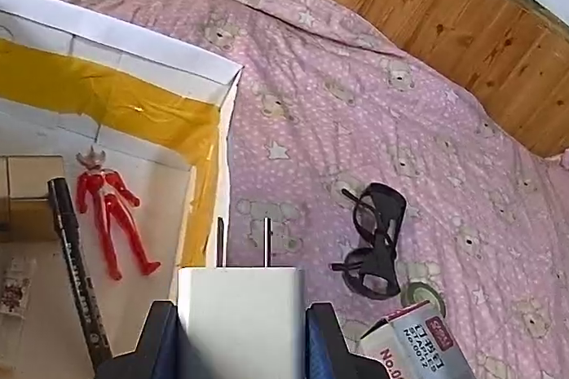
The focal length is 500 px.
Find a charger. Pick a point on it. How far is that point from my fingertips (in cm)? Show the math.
Where the fingertips would meet: at (239, 316), depth ≈ 13.1 cm
Charger: at (242, 316), depth ≈ 11.2 cm
Forward = object depth − fingertip depth = 11.2 − 13.1 = -1.9 cm
Right of the fingertips ≈ 0.1 cm
Down from the fingertips ≈ -0.5 cm
Total distance = √(forward² + right² + down²) = √((-1.9)² + 0.1² + (-0.5)²) = 2.0 cm
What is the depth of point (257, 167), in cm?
49.0
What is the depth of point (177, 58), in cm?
36.6
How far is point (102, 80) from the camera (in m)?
0.382
